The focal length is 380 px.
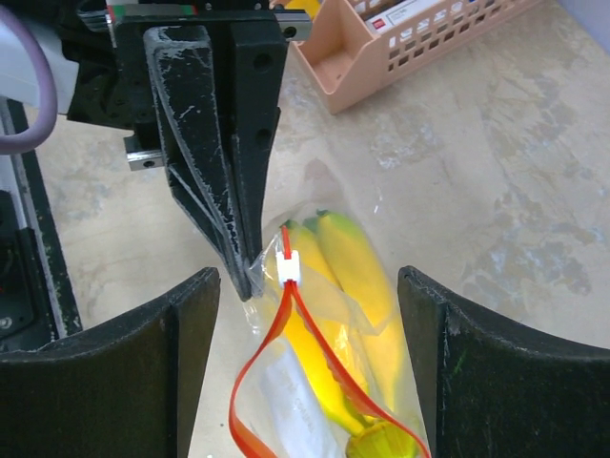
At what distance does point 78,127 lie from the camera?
532 millimetres

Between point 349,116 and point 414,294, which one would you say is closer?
point 414,294

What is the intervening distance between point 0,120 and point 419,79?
0.609m

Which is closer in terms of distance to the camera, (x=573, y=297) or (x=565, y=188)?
(x=573, y=297)

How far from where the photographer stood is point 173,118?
0.145 metres

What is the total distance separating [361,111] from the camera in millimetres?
463

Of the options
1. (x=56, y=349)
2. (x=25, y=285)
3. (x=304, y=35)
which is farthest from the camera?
(x=25, y=285)

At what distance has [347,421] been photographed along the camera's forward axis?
267mm

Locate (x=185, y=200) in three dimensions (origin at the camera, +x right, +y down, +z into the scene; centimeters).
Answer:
(-6.9, -1.8, 20.5)

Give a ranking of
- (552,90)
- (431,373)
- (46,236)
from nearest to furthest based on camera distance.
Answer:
(431,373) → (552,90) → (46,236)

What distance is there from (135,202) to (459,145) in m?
0.407

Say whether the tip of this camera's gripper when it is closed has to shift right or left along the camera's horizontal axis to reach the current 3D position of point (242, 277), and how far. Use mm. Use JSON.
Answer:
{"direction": "left", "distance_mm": 33}

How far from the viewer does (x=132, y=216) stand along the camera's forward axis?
0.478 meters

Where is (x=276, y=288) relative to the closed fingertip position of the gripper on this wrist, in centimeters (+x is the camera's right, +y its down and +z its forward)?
(-1.6, 1.1, 3.6)

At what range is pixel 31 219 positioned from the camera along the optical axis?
50.9cm

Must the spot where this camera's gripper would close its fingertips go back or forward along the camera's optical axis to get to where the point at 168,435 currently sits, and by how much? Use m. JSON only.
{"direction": "back", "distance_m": 0.053}

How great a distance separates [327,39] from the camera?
46.3cm

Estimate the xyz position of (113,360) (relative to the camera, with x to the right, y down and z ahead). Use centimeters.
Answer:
(-3.7, 2.4, 7.0)

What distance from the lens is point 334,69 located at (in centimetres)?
48.2

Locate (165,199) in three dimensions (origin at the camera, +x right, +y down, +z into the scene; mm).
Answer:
(-187, -43, 477)

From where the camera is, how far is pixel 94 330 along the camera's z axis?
85 mm

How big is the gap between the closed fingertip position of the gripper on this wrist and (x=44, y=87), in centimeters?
15.8

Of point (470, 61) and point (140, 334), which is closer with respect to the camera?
point (140, 334)

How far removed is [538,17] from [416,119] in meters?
0.203

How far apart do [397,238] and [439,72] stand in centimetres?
21.7

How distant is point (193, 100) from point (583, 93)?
465 mm

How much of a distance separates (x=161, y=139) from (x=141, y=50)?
0.046 m
